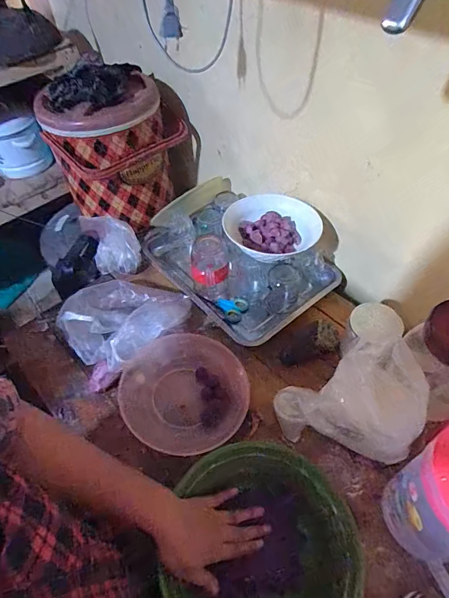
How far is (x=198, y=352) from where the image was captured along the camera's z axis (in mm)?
704

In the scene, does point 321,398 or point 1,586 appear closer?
point 1,586

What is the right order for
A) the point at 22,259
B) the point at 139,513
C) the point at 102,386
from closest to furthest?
1. the point at 139,513
2. the point at 102,386
3. the point at 22,259

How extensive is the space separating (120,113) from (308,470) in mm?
772

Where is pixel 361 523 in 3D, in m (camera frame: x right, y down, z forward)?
(0.202, 0.330, 0.554)

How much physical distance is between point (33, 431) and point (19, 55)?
1067mm

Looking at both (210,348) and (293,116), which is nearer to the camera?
(210,348)

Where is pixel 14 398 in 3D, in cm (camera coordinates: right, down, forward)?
(-22.5, 10.7, 40.5)

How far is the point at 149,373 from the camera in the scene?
69.8cm

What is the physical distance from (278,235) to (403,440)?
1.358 feet

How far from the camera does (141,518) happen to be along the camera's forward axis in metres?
0.42

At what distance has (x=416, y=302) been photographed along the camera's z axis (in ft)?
2.42

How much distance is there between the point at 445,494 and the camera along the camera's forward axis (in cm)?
39.3

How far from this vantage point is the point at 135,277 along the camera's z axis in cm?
87.7

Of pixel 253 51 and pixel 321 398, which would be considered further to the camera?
pixel 253 51

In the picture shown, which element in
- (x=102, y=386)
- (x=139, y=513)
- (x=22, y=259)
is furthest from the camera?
(x=22, y=259)

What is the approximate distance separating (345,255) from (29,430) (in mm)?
663

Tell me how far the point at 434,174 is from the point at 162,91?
27.06 inches

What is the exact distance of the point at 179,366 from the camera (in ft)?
2.29

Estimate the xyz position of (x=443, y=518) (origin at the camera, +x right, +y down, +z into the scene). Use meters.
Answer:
(0.224, 0.226, 0.387)

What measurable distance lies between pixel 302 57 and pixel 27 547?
2.565 feet

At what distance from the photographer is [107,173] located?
33.43 inches

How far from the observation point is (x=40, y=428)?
0.41 m
